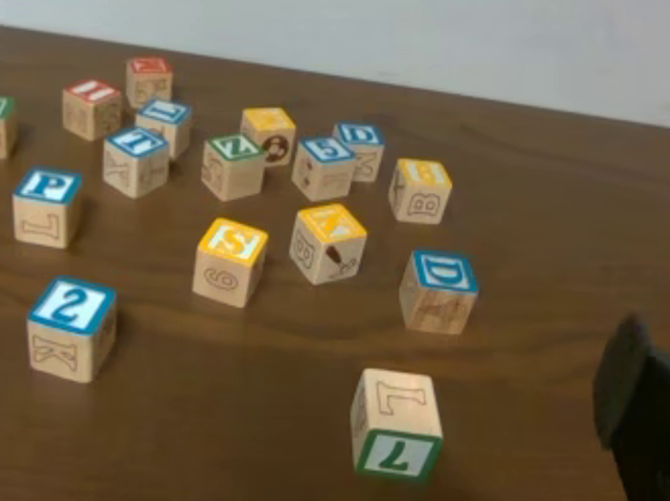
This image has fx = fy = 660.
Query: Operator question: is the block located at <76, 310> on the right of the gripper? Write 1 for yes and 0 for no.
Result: 0
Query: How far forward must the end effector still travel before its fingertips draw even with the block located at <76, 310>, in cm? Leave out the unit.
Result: 16.0
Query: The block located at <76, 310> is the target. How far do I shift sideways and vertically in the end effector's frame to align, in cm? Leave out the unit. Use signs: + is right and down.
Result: -7.9, 10.3
